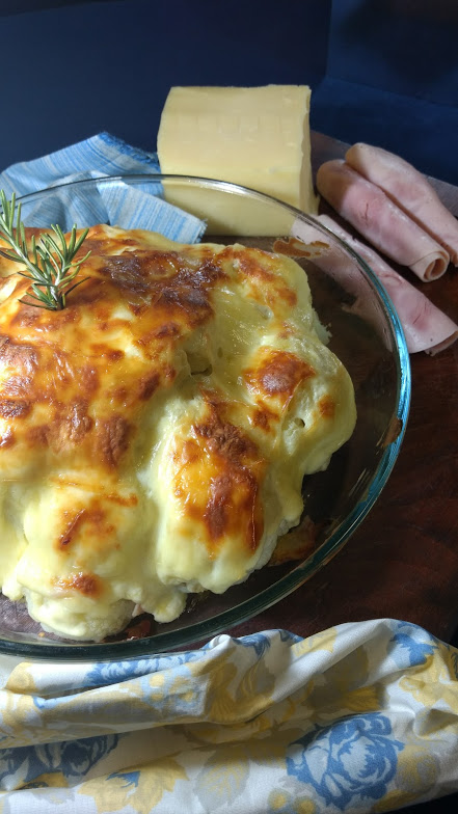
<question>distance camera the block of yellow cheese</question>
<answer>Around 682mm.</answer>
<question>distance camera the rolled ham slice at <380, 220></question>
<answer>Around 678mm.</answer>
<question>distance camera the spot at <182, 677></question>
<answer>Around 459mm.</answer>
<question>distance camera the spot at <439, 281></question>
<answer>Around 665mm.</answer>
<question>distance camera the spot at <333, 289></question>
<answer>Around 587mm.</answer>
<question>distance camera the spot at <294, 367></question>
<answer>Around 487mm.</answer>
